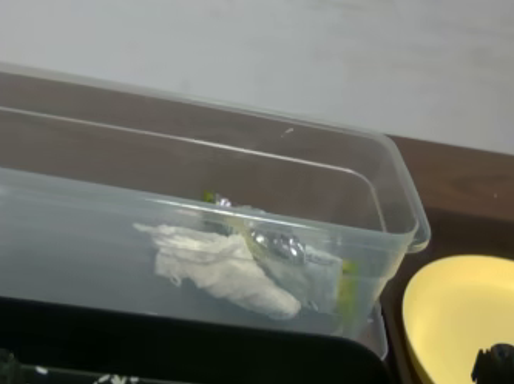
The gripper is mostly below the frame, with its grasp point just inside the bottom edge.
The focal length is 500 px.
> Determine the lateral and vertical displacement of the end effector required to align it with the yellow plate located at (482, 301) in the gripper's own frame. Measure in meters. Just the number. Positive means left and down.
[-0.173, 0.159]
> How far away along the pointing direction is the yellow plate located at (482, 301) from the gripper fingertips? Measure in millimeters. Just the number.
226
